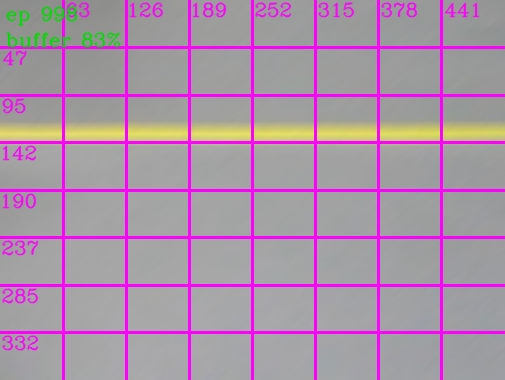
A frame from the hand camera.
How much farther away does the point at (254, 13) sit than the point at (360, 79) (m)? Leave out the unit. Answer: 0.31
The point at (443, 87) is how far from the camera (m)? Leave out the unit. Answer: 2.05
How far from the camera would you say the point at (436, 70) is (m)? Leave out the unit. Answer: 2.11
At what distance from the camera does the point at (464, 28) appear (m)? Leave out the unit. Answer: 2.30
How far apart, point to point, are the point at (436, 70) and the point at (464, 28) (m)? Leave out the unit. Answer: 0.24
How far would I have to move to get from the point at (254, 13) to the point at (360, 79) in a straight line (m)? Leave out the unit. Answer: 0.44
